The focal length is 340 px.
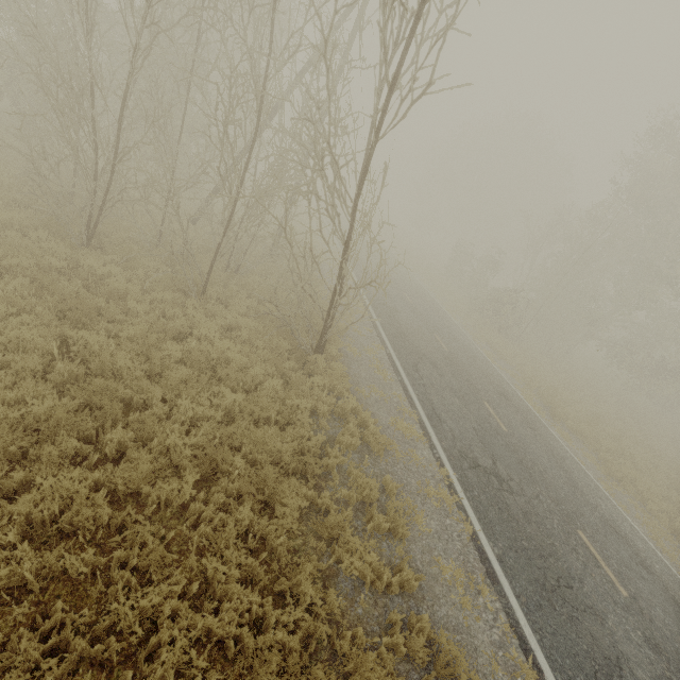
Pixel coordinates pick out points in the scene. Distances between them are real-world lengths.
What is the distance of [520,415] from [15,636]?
48.3ft

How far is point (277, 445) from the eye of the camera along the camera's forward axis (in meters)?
6.74

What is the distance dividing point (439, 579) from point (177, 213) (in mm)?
10244

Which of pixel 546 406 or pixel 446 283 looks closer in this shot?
pixel 546 406

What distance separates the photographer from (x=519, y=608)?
21.0 ft

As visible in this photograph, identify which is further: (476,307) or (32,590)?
(476,307)

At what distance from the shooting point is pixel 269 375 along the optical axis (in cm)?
905

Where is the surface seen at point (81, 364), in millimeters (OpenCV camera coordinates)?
(-5089, 491, 6688)

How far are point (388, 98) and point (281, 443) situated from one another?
6345 millimetres

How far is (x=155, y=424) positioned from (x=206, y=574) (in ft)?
8.64

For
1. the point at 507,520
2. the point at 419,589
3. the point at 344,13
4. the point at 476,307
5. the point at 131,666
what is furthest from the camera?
the point at 476,307

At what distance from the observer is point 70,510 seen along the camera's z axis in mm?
4621

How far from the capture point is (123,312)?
872 cm

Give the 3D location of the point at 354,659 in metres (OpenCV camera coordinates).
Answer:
(0.19, 4.21, 4.48)

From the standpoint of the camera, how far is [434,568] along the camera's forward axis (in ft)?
21.2

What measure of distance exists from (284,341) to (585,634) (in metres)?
9.14

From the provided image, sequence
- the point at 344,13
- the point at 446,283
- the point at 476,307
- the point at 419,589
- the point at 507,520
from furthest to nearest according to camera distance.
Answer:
1. the point at 446,283
2. the point at 476,307
3. the point at 344,13
4. the point at 507,520
5. the point at 419,589

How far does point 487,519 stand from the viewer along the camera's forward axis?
26.1ft

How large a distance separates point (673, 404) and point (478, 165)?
3279cm

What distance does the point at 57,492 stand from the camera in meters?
4.59

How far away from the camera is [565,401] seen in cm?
1805

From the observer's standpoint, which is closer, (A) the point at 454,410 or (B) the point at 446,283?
(A) the point at 454,410
